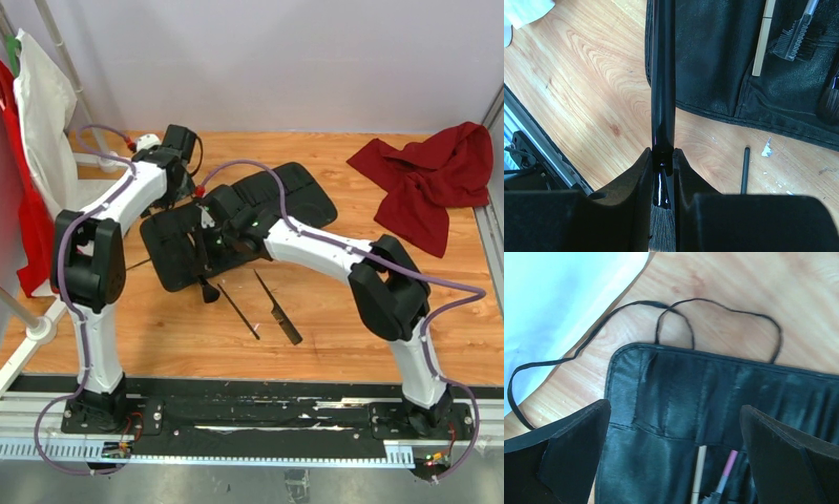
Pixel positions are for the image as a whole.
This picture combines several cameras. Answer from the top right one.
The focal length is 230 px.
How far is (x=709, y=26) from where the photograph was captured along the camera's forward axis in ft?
0.60

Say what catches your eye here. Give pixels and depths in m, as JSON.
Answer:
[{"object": "spoolie", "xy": [797, 39], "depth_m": 0.151}, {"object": "black roll-up case", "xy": [794, 63], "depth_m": 0.157}, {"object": "black makeup brush", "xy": [662, 78], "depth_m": 0.121}, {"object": "tan-handled stick", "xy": [764, 39], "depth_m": 0.161}]

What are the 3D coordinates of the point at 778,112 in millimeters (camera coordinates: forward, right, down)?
(173, 83, -11)

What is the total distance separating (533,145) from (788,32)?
41.1 centimetres

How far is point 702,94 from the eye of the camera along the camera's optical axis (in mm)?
200

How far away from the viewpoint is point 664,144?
0.13 meters

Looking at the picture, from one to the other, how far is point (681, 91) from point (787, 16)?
3.95 inches

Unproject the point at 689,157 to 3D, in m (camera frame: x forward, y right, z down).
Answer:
(0.231, 0.019, 0.032)

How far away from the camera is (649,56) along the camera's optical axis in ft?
0.72

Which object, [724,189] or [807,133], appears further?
[724,189]

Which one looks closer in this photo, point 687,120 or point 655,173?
point 655,173

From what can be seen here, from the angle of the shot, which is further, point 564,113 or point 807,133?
point 564,113

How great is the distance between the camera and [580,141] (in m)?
0.32

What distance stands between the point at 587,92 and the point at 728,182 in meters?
0.20

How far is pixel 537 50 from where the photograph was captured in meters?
0.32

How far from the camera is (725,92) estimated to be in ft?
0.62

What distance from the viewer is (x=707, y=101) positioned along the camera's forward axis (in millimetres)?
199
